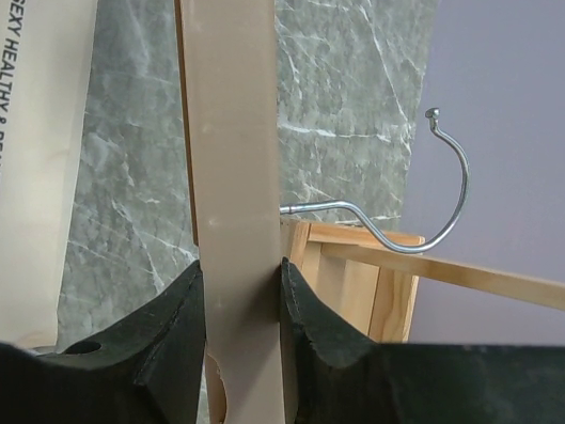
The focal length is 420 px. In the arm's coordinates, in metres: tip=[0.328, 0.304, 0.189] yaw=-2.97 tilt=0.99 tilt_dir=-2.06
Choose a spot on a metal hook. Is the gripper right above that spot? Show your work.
Metal hook: at (291, 207)
Where the gripper would land: (71, 216)
Offset right in the image ≈ 0.209 m
Offset up in the image ≈ -0.012 m, ignoring height (the point only appears above the landing spot because of the viewpoint)
Image right, in the arm's axes = (cos(yaw), sin(yaw)) = (cos(-2.97), sin(-2.97)) = (-0.985, -0.171)
Image up, in the arm's axes = (-sin(yaw), cos(yaw)) = (0.171, -0.985)
Move = offset right × image right + offset up × image up = 0.209 × (-0.985, -0.171) + (-0.012) × (0.171, -0.985) = (-0.208, -0.024) m
Target = tip + move = (0.328, 0.304) + (-0.208, -0.024) = (0.120, 0.280) m
Distance to move = √((-0.208)² + (-0.024)²) = 0.209 m
Lined up (within 0.02 m)? 0.209 ≥ 0.02, so no
